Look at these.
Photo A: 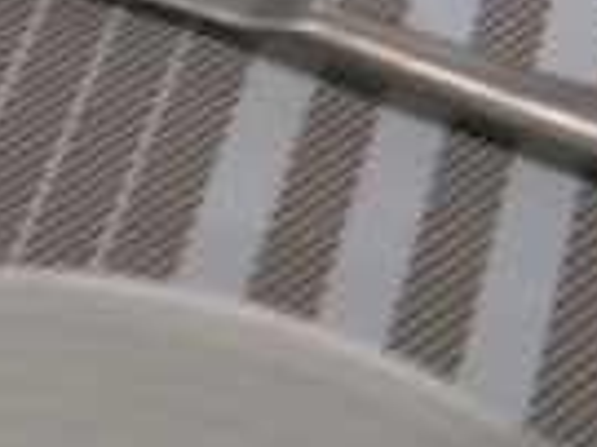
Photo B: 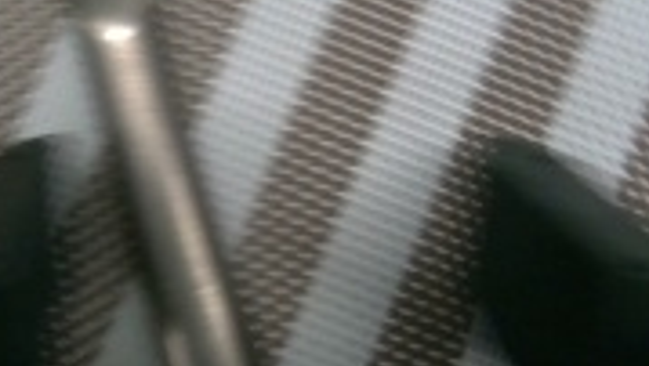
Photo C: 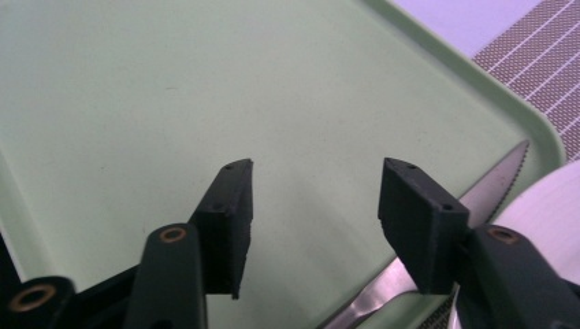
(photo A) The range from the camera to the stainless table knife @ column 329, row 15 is 163mm.
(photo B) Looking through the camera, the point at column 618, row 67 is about 112mm away.
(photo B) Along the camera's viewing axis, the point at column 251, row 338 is 102mm out.
